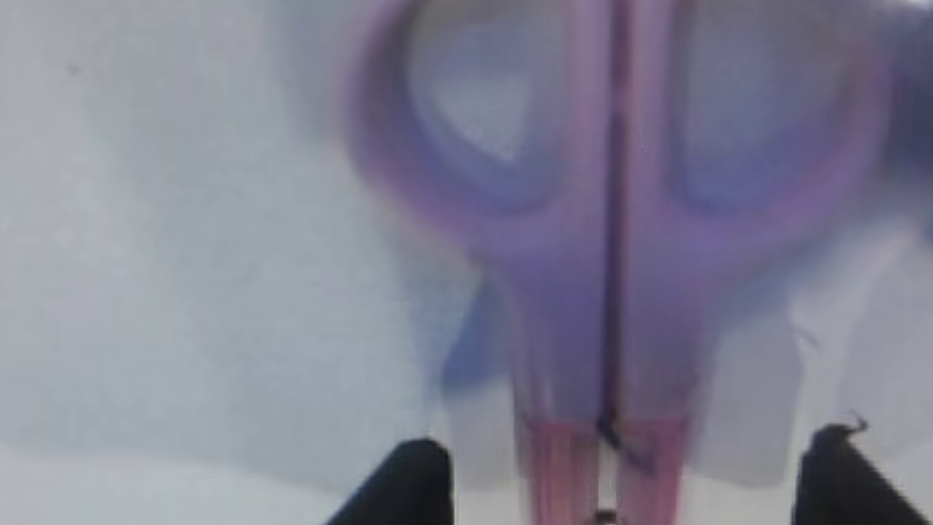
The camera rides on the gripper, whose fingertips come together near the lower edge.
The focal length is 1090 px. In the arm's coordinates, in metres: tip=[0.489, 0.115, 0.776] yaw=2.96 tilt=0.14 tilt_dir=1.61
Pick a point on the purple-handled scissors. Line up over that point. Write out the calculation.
Purple-handled scissors: pixel (610, 291)
Spot straight below the gripper: (625, 478)
Error right in the picture: about -0.002 m
Error up in the picture: about 0.024 m
Picture right, in the arm's axes = (cos(yaw), sin(yaw)) = (cos(2.96), sin(2.96)) = (-0.984, 0.181)
Picture up, in the arm's axes = (-sin(yaw), cos(yaw)) = (-0.181, -0.984)
Move = error right * picture right + error up * picture up = -0.002 * (-0.984, 0.181) + 0.024 * (-0.181, -0.984) = (-0.002, -0.024) m
Goal = tip + move = (0.489, 0.115) + (-0.002, -0.024) = (0.487, 0.091) m
Length of the move = sqrt((-0.002)^2 + (-0.024)^2) = 0.024 m
Lined up to begin with (within 0.02 m)? 0.024 >= 0.02, so no
